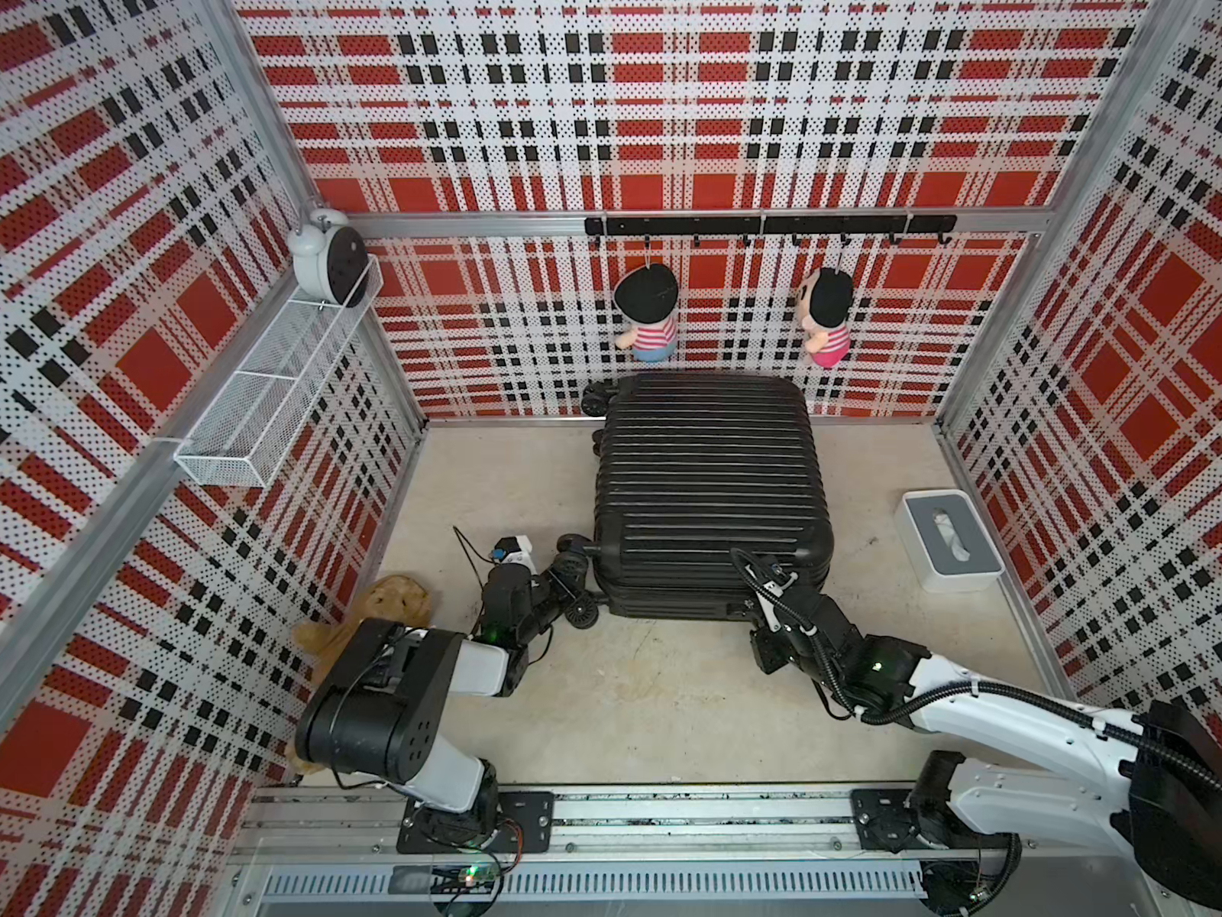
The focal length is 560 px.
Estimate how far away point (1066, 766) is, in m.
0.468
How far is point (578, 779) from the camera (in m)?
0.785
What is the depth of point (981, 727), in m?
0.512
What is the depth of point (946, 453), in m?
1.207
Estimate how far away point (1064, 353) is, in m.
0.927
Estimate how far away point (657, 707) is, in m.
0.855
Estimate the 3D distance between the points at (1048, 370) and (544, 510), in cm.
94.3
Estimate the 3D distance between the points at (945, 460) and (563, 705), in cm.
91.0
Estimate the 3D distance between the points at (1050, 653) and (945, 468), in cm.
39.0
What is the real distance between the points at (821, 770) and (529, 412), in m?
0.919
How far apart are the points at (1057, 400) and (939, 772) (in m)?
0.645
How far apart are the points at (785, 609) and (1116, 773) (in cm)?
28.7
